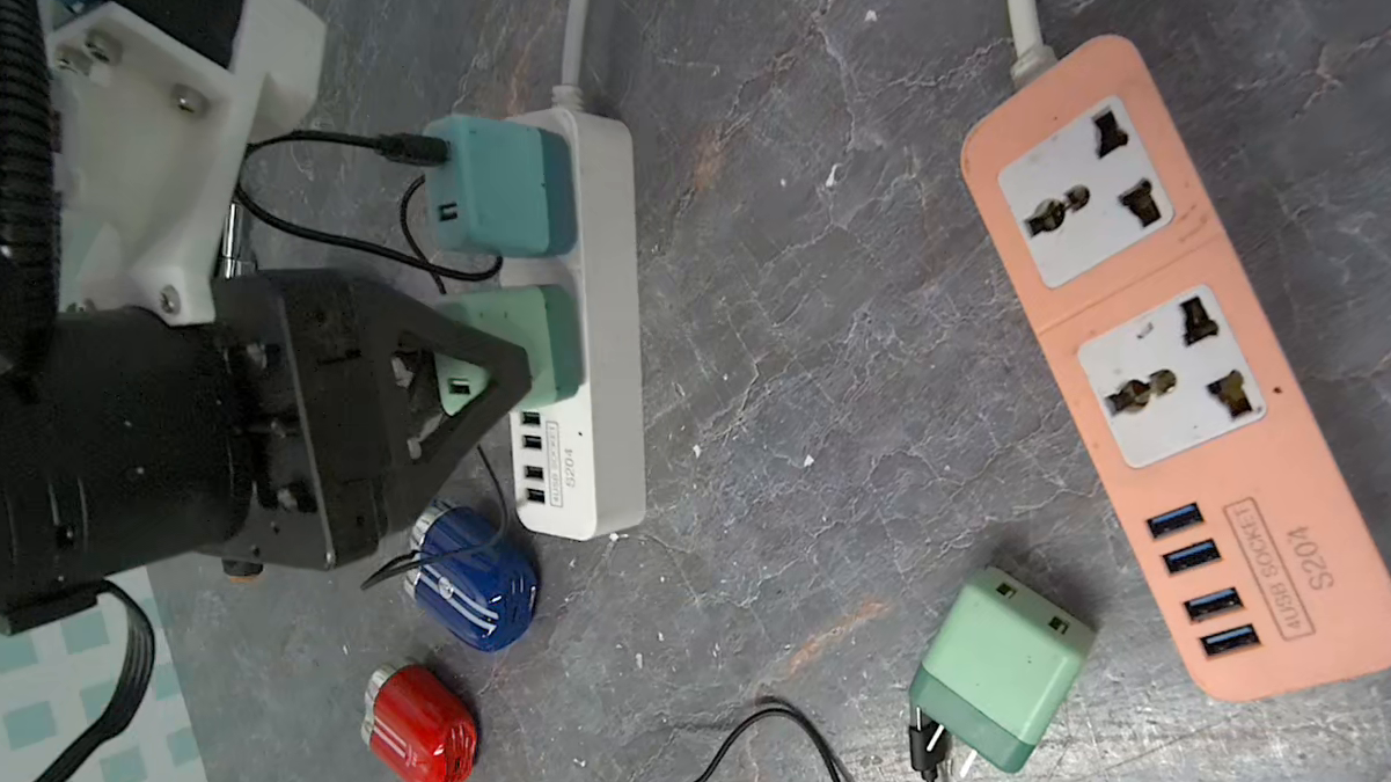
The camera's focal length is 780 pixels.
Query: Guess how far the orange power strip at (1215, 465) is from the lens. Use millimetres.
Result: Estimated at 196 mm.
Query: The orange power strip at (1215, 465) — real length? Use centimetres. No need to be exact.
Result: Roughly 16 cm.
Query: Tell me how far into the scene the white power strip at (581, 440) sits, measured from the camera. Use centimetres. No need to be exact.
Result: 33 cm.
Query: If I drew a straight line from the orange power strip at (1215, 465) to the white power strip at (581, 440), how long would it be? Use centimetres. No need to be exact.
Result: Estimated: 23 cm.
